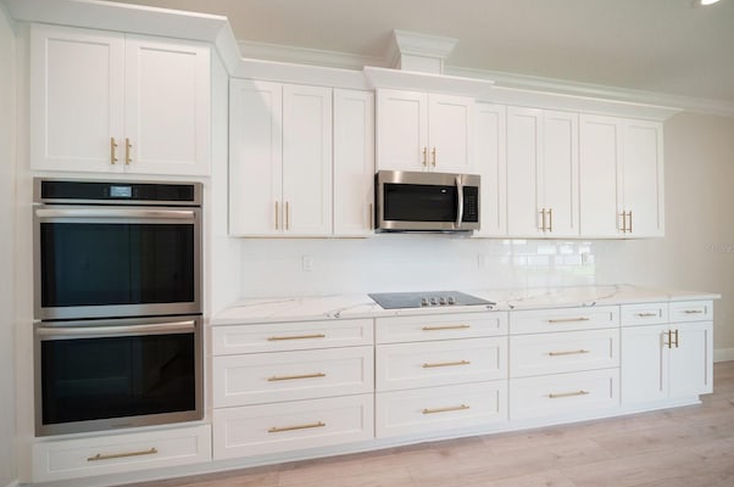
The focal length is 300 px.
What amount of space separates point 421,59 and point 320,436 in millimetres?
2668

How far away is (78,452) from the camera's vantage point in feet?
4.84

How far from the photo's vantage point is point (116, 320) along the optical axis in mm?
1488

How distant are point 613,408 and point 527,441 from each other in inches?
32.1

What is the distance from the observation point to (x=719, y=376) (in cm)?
293

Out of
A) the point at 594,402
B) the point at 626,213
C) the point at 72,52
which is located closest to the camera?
the point at 72,52

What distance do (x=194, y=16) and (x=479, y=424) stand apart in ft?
9.40

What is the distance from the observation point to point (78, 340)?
1.46 meters

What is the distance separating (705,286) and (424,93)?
12.4 feet

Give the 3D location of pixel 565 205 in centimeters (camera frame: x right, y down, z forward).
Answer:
(164, -32, 252)

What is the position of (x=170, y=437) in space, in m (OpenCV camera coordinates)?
(-1.06, 1.04, 1.57)

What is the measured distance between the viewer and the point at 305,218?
206 centimetres

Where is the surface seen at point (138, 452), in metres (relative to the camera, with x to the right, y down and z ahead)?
(-1.20, 1.10, 1.53)

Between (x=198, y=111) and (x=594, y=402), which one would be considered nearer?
(x=198, y=111)

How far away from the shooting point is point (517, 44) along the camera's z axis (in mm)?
2380

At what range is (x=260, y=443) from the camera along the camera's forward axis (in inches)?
65.5

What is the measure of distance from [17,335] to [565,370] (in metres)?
3.18

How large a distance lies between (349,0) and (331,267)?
181 centimetres

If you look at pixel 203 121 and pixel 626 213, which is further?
pixel 626 213

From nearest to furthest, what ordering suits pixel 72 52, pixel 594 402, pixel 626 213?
pixel 72 52 → pixel 594 402 → pixel 626 213

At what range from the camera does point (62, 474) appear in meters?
1.46

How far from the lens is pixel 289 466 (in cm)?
173

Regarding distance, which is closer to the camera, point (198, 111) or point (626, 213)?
point (198, 111)
